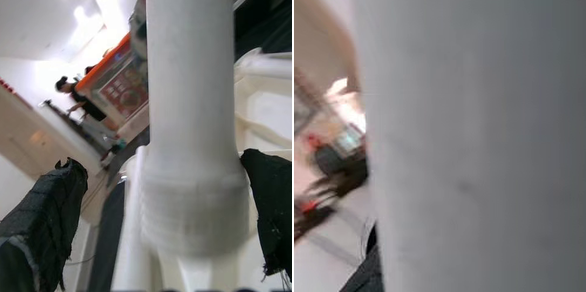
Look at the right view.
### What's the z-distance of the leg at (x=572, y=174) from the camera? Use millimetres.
47 millimeters

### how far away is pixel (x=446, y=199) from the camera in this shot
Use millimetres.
54 millimeters

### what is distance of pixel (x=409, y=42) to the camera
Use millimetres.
51 millimeters

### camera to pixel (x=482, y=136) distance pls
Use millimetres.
49 millimeters

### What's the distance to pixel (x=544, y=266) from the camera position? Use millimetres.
51 millimeters

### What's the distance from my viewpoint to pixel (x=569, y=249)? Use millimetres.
50 millimeters

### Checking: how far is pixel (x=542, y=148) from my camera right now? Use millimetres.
47 millimeters

